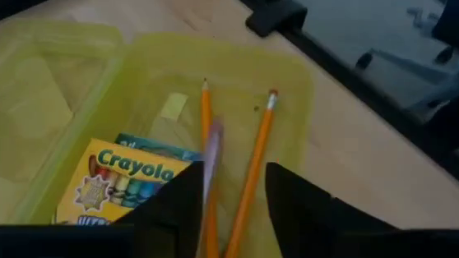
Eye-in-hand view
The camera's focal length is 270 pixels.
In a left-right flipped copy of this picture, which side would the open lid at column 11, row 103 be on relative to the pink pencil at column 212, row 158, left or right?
right
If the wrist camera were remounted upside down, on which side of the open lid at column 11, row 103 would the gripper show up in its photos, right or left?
left
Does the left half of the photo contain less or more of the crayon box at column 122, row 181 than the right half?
more
